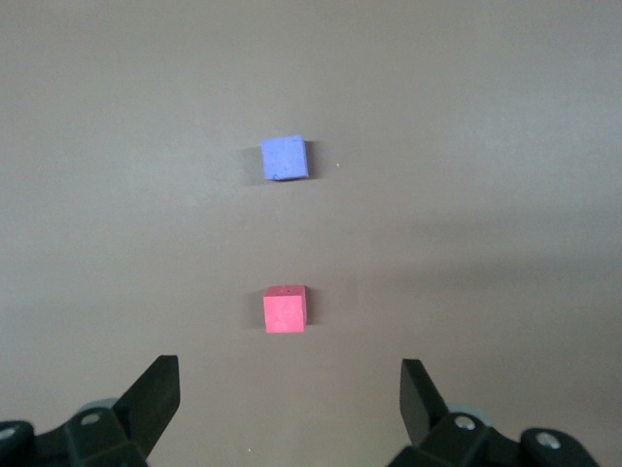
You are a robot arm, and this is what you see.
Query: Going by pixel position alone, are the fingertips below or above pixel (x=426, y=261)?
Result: below
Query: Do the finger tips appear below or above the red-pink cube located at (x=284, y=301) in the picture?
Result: below
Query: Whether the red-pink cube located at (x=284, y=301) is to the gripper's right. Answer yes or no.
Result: no
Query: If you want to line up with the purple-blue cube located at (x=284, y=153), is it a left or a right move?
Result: left
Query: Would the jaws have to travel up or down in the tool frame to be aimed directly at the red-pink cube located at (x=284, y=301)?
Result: down
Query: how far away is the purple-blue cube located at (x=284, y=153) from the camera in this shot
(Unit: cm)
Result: 55.5
